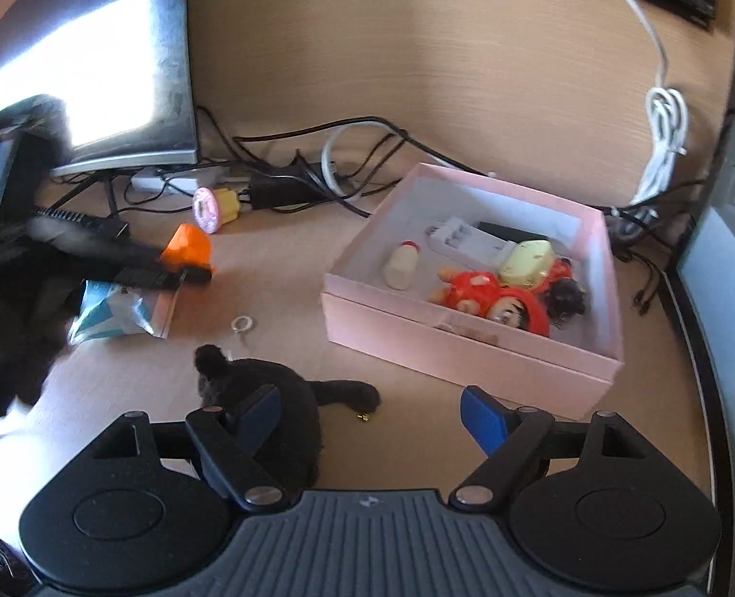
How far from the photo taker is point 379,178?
1.342 feet

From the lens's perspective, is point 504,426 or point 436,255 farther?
point 436,255

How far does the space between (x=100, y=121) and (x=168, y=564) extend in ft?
1.684

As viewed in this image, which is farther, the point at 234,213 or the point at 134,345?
the point at 234,213

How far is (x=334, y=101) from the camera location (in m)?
0.366

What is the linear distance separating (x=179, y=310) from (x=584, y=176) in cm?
42.3

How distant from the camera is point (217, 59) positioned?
36.6cm

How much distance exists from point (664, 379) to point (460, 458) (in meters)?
0.200

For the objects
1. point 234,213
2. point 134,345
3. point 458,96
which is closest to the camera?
point 134,345

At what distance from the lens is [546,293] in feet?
0.828

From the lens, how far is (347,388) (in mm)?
228

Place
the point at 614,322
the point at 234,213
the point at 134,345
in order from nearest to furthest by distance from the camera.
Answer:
1. the point at 614,322
2. the point at 134,345
3. the point at 234,213

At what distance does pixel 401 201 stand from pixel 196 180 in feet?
1.016

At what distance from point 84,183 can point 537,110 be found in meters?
0.744

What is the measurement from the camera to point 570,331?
25.0 centimetres

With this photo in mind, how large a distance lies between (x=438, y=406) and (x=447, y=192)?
206 millimetres

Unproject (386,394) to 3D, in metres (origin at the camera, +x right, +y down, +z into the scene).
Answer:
(0.013, 0.064, 0.230)

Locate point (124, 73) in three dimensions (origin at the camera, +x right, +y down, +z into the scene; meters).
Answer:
(-0.286, -0.267, 0.282)

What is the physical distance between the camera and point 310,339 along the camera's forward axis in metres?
0.262

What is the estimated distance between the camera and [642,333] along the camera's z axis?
10.06 inches

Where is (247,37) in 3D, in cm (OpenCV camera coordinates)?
(-14.9, -32.6, 33.5)

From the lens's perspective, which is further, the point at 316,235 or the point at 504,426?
the point at 316,235

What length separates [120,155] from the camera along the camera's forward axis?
1.150ft
